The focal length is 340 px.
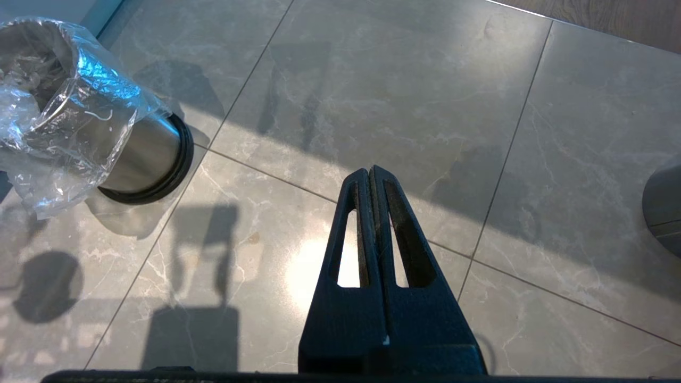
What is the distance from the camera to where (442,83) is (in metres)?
0.742

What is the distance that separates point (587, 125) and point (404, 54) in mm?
412

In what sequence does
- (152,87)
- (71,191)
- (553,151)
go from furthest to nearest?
(152,87) > (553,151) > (71,191)

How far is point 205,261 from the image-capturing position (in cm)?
68.1

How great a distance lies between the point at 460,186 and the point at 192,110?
0.605 meters

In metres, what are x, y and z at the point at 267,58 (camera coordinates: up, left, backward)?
(0.321, 0.171, -0.786)

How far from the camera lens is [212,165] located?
73.2cm

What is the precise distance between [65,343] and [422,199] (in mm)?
758

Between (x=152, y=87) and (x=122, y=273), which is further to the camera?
(x=152, y=87)

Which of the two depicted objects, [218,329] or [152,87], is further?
[152,87]

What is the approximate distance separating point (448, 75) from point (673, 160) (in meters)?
0.475

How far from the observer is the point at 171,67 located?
79.4 centimetres

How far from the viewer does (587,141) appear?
2.249ft

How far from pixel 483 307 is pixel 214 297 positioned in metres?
0.508

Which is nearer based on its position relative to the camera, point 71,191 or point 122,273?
point 71,191

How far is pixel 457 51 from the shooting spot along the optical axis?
759 millimetres

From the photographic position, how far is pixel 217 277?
67.1 cm

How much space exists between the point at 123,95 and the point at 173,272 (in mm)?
350

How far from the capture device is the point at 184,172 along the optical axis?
726 millimetres

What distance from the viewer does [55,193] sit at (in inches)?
19.06

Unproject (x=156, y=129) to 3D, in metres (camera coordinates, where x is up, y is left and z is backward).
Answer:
(0.125, 0.344, -0.632)

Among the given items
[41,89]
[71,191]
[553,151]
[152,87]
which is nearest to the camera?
[71,191]

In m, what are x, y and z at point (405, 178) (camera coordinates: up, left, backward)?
(0.035, -0.126, -0.672)
